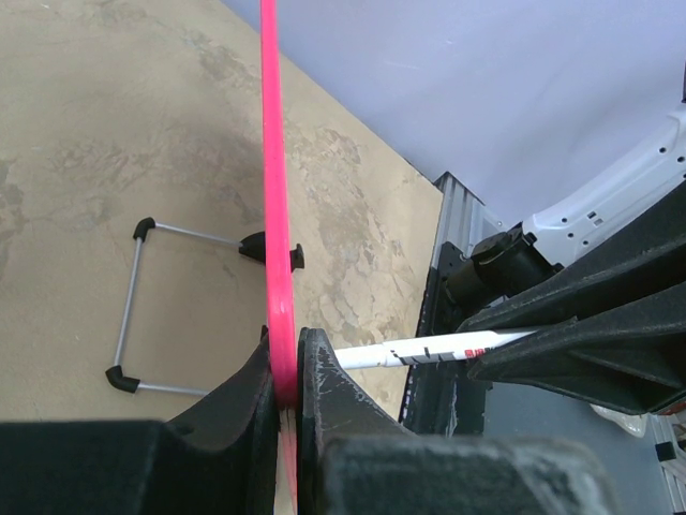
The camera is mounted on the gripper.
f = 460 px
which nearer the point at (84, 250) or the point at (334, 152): The point at (84, 250).
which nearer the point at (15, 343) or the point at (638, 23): The point at (15, 343).
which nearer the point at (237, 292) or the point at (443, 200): The point at (237, 292).
